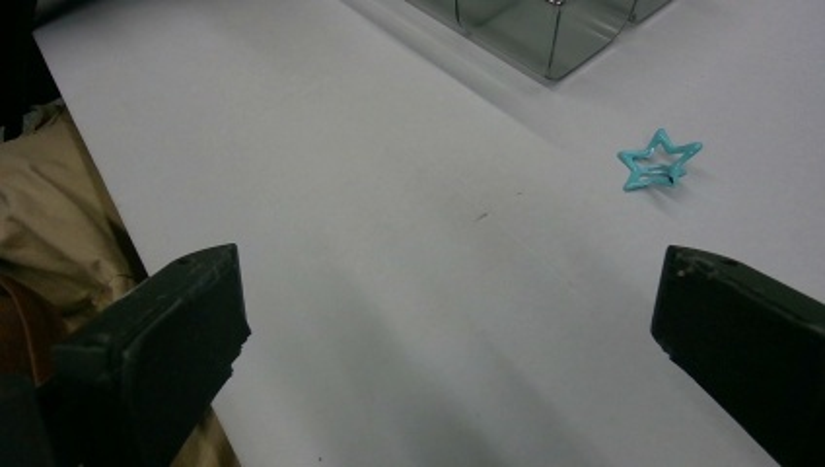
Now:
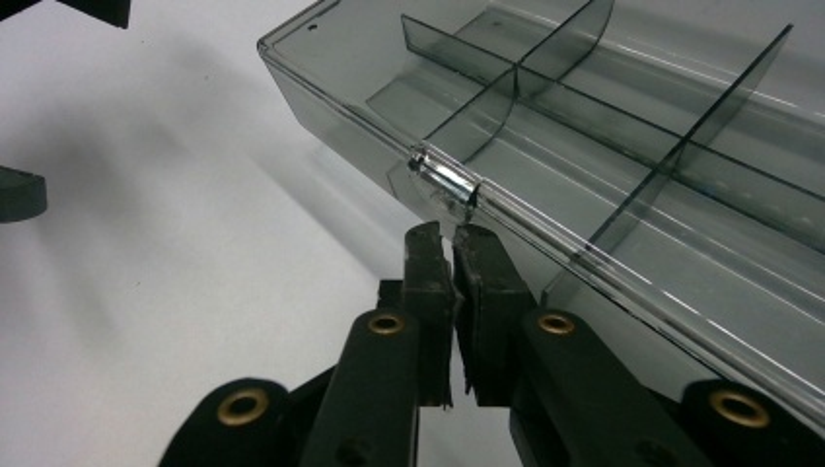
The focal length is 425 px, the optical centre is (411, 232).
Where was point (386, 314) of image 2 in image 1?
on the gripper
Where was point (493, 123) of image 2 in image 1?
out of view
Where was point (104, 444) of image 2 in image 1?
[218, 88]
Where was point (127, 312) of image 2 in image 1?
[225, 40]
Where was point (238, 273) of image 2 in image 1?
[293, 24]
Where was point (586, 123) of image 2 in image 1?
out of view
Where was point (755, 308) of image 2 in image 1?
[567, 32]
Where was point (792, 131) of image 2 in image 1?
out of view
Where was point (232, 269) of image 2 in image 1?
[290, 22]
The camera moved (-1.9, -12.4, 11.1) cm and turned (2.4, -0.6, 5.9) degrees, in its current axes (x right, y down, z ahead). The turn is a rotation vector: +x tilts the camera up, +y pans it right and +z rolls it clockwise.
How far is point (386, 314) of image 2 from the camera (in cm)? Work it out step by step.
In image 1: it moves with the camera, so can't triangulate
Estimated depth ≈ 6.9 cm
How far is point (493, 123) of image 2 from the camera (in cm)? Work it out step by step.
In image 1: out of view, so can't triangulate
Estimated depth ≈ 15.6 cm
